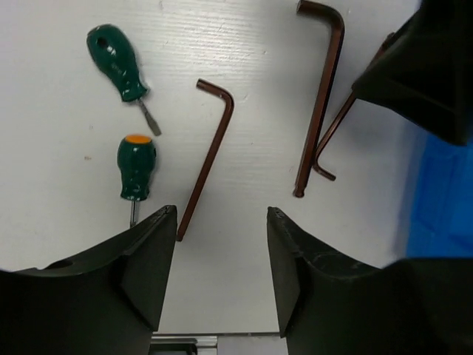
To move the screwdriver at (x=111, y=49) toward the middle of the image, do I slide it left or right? right
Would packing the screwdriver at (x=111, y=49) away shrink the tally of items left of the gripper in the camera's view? yes
